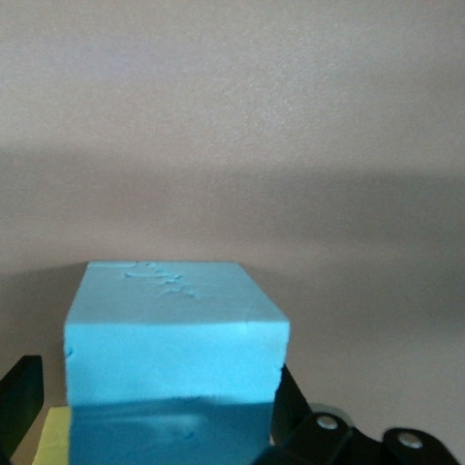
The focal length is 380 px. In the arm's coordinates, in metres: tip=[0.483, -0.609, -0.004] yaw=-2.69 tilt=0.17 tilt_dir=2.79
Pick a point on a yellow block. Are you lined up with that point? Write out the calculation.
Yellow block: pixel (54, 438)
Where the gripper would land: (153, 376)
Gap right in the picture ≈ -0.041 m
Gap up in the picture ≈ -0.015 m
Picture right, in the arm's axes = (cos(yaw), sin(yaw)) = (cos(-2.69), sin(-2.69)) = (-0.900, -0.436)
Picture up, in the arm's axes = (-sin(yaw), cos(yaw)) = (0.436, -0.900)
Move = gap right × picture right + gap up × picture up = -0.041 × (-0.900, -0.436) + (-0.015) × (0.436, -0.900) = (0.030, 0.031) m
Goal = tip + move = (0.483, -0.609) + (0.030, 0.031) = (0.513, -0.578) m
Length of the move = √(0.030² + 0.031²) = 0.043 m
Lined up (within 0.02 m)? 0.043 ≥ 0.02, so no
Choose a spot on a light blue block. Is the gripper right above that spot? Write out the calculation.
Light blue block: pixel (176, 357)
Where the gripper would land: (153, 376)
Gap right in the picture ≈ 0.005 m
Gap up in the picture ≈ 0.040 m
Picture right, in the arm's axes = (cos(yaw), sin(yaw)) = (cos(-2.69), sin(-2.69)) = (-0.900, -0.436)
Picture up, in the arm's axes = (-sin(yaw), cos(yaw)) = (0.436, -0.900)
Move = gap right × picture right + gap up × picture up = 0.005 × (-0.900, -0.436) + 0.040 × (0.436, -0.900) = (0.013, -0.038) m
Goal = tip + move = (0.483, -0.609) + (0.013, -0.038) = (0.496, -0.647) m
Length of the move = √(0.013² + (-0.038)²) = 0.040 m
Lined up (within 0.02 m)? 0.040 ≥ 0.02, so no
